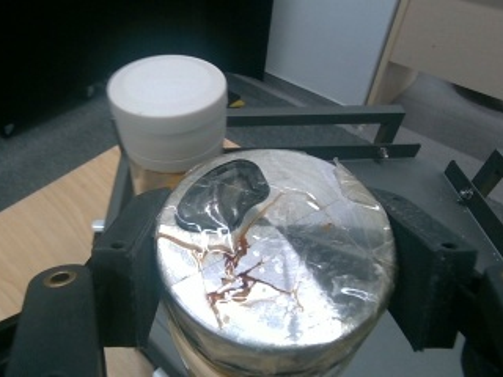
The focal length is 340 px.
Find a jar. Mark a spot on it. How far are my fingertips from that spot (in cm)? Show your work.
Where the fingertips would meet: pixel (262, 214), depth ≈ 11.2 cm
Jar: pixel (275, 259), depth ≈ 7.0 cm
Ahead = object depth - fingertip depth = 7.0 - 11.2 = -4.2 cm
Right of the fingertips ≈ -0.1 cm
Down from the fingertips ≈ 0.6 cm
Total distance = √(ahead² + right² + down²) = √((-4.2)² + (-0.1)² + 0.6²) = 4.2 cm
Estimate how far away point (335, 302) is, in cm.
6.5
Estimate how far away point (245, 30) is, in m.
1.67
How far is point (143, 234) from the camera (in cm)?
7.5
